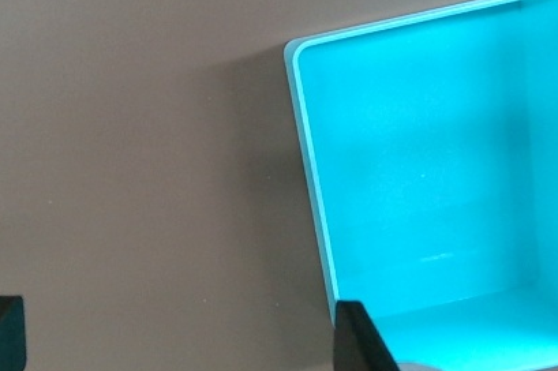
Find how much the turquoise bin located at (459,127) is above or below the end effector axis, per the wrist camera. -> Up by 0.012 meters.
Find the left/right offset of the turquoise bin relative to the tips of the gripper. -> Right by 0.244 meters.
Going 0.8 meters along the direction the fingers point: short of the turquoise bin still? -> No.
